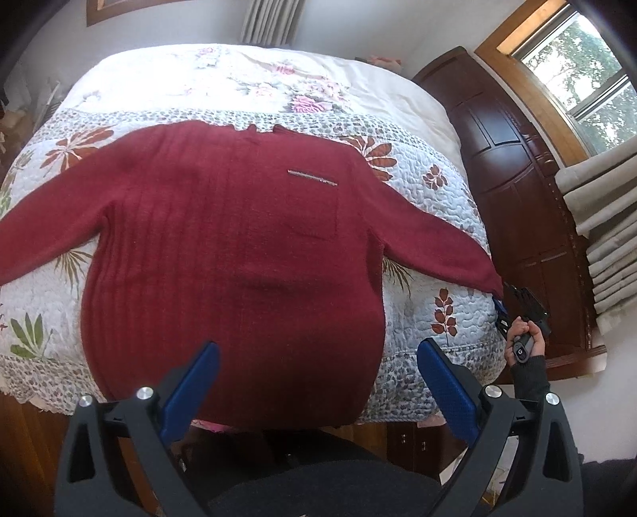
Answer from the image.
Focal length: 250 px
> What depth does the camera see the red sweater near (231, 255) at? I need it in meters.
Approximately 0.279 m.
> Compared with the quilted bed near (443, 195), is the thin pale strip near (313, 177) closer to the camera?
Yes
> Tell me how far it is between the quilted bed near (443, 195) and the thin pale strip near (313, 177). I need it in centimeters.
Around 34.3 cm, point to point.
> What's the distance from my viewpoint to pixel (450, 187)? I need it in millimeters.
Roughly 523 mm from the viewpoint.
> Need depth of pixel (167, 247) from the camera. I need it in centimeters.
Its depth is about 25.2 cm.
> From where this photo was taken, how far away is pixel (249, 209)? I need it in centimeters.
About 30.1 cm from the camera.
